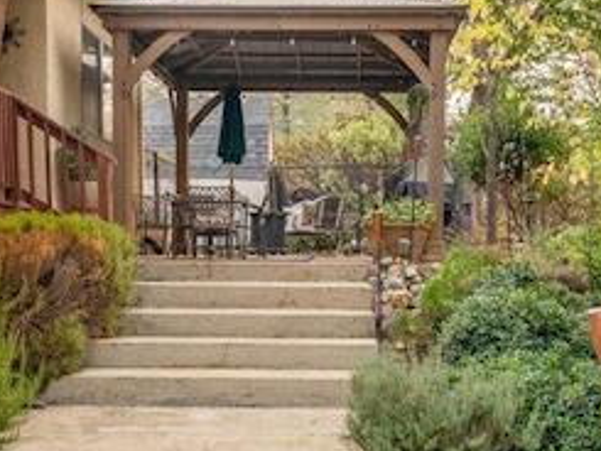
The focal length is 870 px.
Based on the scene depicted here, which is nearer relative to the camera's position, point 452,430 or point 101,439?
point 452,430

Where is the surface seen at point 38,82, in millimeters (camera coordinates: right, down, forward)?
(-2495, -1374, 8745)

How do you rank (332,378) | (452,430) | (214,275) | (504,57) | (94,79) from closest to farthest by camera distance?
1. (452,430)
2. (332,378)
3. (214,275)
4. (504,57)
5. (94,79)

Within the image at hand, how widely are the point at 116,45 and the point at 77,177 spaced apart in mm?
1374

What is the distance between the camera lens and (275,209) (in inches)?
448

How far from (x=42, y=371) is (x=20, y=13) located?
4.90m

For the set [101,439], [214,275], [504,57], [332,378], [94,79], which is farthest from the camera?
[94,79]

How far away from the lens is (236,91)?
476 inches

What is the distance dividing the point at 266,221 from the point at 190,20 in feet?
10.0

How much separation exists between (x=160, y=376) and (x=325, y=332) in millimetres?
1246

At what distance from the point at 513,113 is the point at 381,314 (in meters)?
3.66

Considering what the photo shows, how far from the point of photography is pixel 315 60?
1113 cm

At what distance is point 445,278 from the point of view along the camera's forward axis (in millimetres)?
6279

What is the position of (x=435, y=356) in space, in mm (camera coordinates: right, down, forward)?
(750, 725, 4707)

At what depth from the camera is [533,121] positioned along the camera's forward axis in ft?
26.3

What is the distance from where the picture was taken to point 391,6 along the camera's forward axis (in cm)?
835

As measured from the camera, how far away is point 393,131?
2157cm

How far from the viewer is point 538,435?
147 inches

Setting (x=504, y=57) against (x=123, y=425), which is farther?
(x=504, y=57)

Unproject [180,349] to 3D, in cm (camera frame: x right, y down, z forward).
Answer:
(-76, 80, 567)

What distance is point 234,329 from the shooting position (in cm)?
599

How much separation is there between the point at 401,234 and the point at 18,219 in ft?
12.6

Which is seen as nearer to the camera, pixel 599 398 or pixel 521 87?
pixel 599 398
